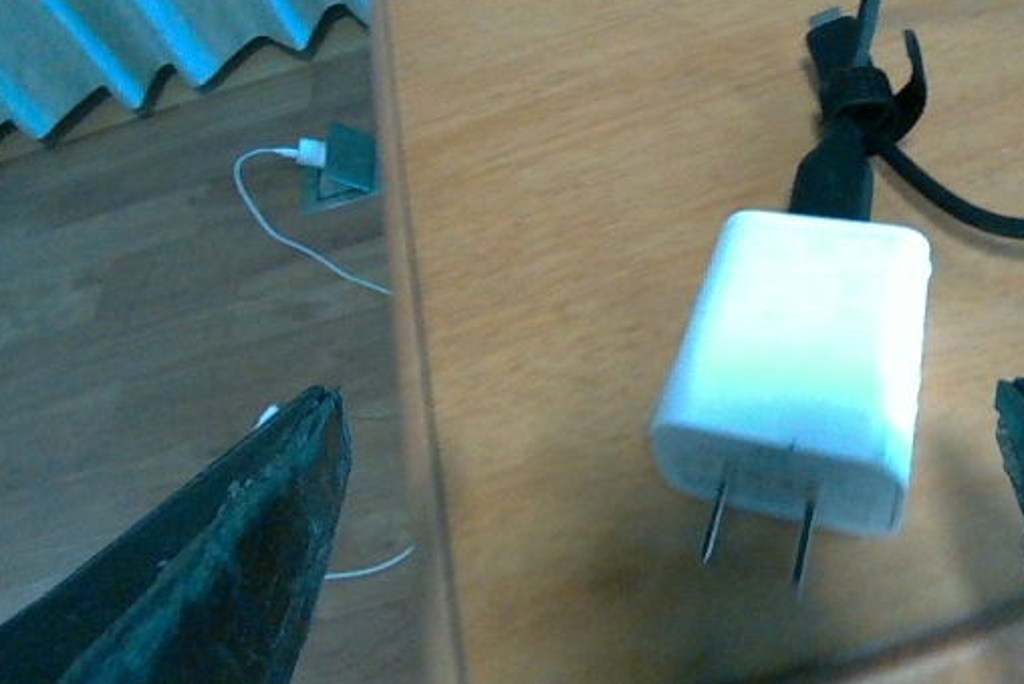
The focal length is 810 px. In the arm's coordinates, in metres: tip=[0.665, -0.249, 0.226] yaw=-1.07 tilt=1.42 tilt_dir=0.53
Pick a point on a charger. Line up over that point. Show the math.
Charger: pixel (801, 370)
Going straight down, the gripper lands at: (696, 611)
Gap right in the picture ≈ 0.022 m
Gap up in the picture ≈ 0.019 m
Picture right, in the arm's axes = (cos(yaw), sin(yaw)) = (cos(-1.07), sin(-1.07)) = (0.480, -0.877)
Picture up, in the arm's axes = (-sin(yaw), cos(yaw)) = (0.877, 0.480)
Move = gap right × picture right + gap up × picture up = 0.022 × (0.480, -0.877) + 0.019 × (0.877, 0.480) = (0.027, -0.010) m
New position = tip + move = (0.665, -0.249) + (0.027, -0.010) = (0.692, -0.259) m
Distance to move = √(0.027² + (-0.010)²) = 0.029 m
Already lined up (within 0.02 m)? 0.029 ≥ 0.02, so no
